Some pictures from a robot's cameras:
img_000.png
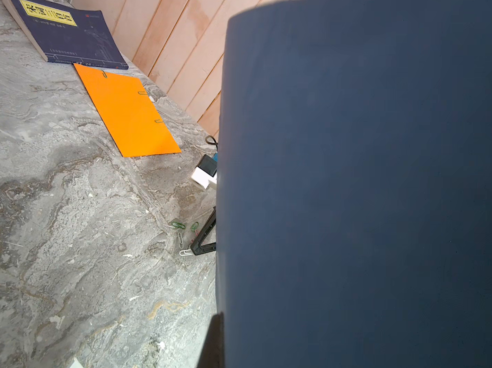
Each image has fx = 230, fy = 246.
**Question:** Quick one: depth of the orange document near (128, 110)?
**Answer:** It's about 0.459 meters away.

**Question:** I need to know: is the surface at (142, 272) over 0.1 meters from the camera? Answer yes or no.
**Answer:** Yes

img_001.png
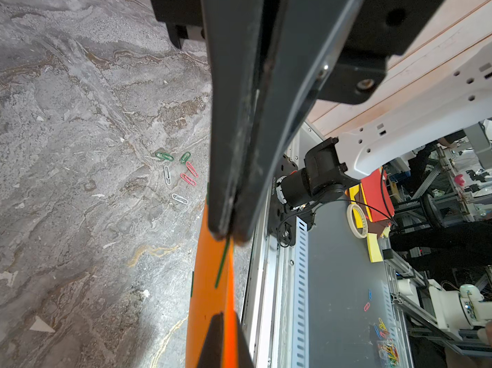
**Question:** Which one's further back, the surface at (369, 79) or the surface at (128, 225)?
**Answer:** The surface at (128, 225) is further.

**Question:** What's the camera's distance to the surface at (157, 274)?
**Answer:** Estimated at 0.261 meters.

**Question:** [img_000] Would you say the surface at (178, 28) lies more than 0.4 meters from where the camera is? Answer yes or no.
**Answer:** Yes

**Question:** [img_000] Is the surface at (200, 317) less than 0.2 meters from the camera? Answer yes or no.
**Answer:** No

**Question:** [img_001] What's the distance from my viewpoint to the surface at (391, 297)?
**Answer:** It's roughly 0.678 meters from the lens.

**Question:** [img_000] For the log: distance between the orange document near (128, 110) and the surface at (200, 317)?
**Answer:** Looks like 0.388 meters.

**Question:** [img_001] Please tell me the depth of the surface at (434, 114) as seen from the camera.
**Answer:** Somewhere near 0.311 meters.

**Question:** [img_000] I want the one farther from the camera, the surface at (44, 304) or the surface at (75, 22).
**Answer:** The surface at (75, 22) is deeper.

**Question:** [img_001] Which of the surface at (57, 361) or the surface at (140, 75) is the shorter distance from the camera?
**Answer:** Pretty sure it's the surface at (57, 361).

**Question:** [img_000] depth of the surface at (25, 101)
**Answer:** Approximately 0.316 meters.

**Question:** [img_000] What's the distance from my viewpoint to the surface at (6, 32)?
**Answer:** Estimated at 0.353 meters.

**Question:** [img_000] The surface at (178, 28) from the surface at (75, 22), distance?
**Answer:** 0.226 meters or so.

